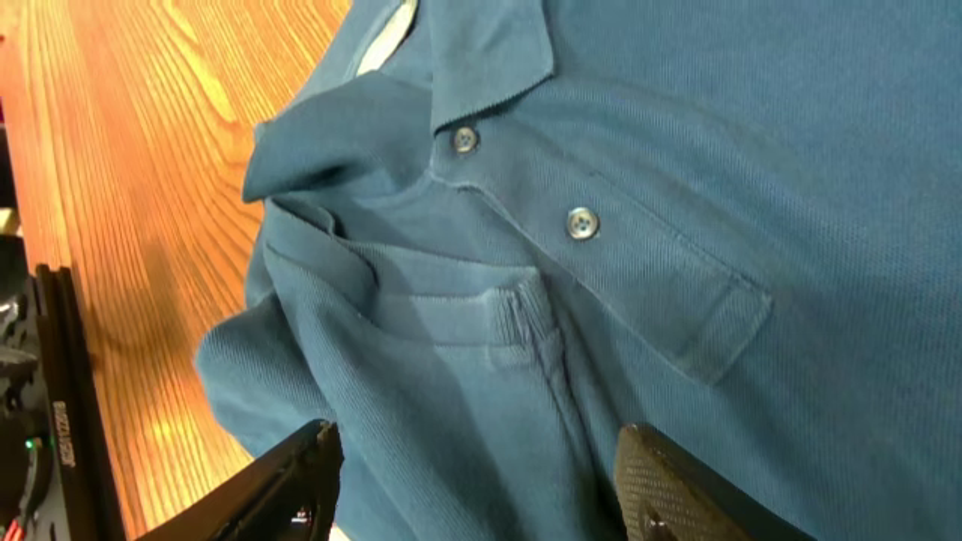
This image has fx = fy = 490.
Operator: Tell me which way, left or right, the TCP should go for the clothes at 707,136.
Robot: right
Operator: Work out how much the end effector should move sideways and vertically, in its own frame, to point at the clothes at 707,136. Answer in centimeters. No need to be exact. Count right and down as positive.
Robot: 8, -4
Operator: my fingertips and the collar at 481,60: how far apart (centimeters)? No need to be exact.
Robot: 16
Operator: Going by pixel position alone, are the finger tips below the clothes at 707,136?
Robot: yes
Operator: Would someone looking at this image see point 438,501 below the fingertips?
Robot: yes
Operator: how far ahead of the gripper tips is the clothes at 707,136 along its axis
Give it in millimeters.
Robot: 99
